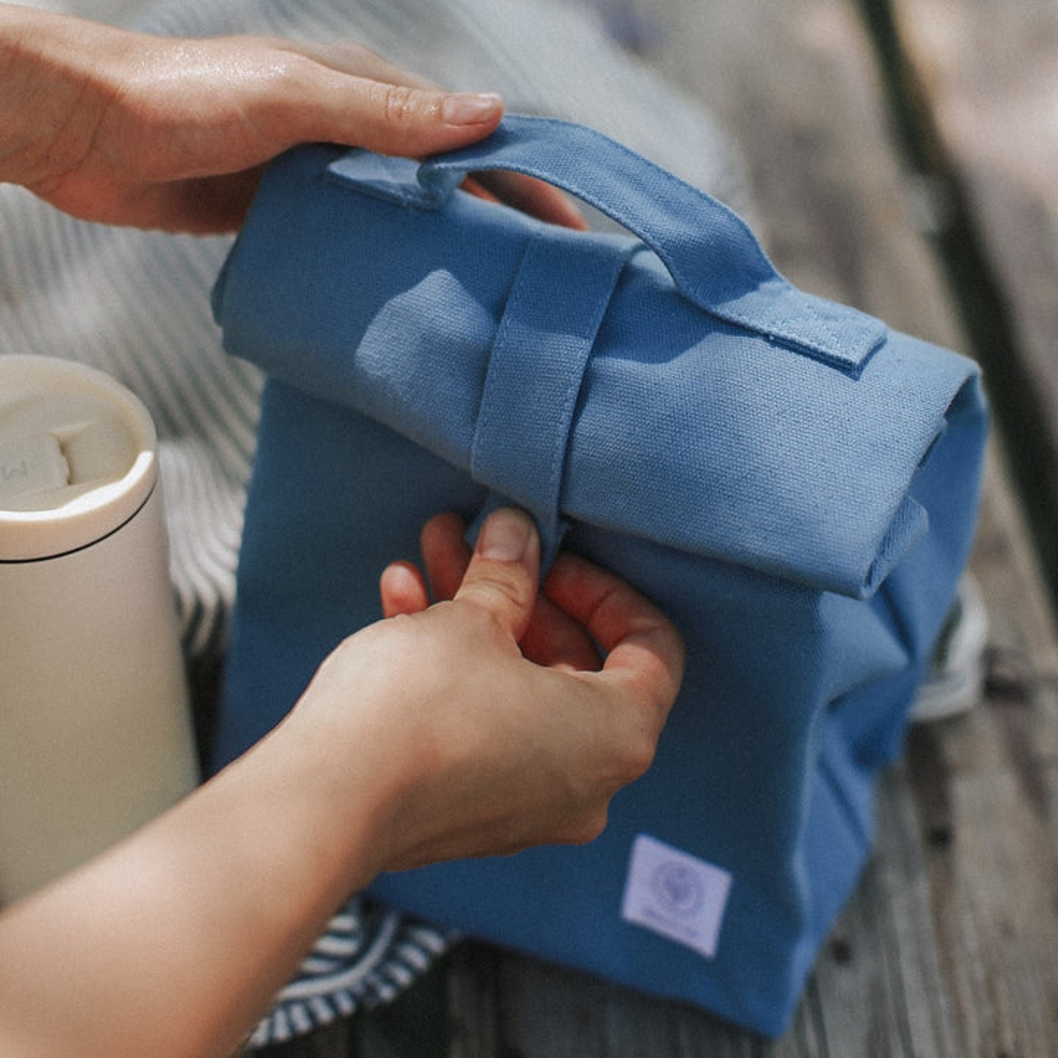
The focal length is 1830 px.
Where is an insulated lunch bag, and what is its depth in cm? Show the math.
Position in the image: (619, 476)
Edge pixels: (369, 153), (847, 895)
Size in pixels = sqrt((847 - 369)^2 + (895 - 153)^2) = 883 px
Actual size ≈ 26.2 cm
Depth = focal length * actual size / size in pixels = 1830 * 26.2 / 883 = 54.3 cm
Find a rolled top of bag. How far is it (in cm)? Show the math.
Position in the image: (597, 353)
Edge pixels: (250, 224), (914, 470)
Size in pixels = sqrt((914 - 250)^2 + (470 - 224)^2) = 708 px
Actual size ≈ 20.2 cm
Depth = focal length * actual size / size in pixels = 1830 * 20.2 / 708 = 52.2 cm
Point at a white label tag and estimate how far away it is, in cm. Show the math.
Position in the image: (675, 895)
Edge pixels: (632, 853), (719, 935)
Size in pixels = sqrt((719 - 632)^2 + (935 - 853)^2) = 120 px
Actual size ≈ 4.0 cm
Depth = focal length * actual size / size in pixels = 1830 * 4.0 / 120 = 61.0 cm
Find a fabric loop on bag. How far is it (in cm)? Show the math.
Position in the image: (666, 229)
Edge pixels: (490, 137), (877, 344)
Size in pixels = sqrt((877 - 490)^2 + (344 - 137)^2) = 439 px
Actual size ≈ 12.7 cm
Depth = focal length * actual size / size in pixels = 1830 * 12.7 / 439 = 52.9 cm
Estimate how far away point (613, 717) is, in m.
0.51
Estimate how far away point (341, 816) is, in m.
0.45
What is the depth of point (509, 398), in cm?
52.0
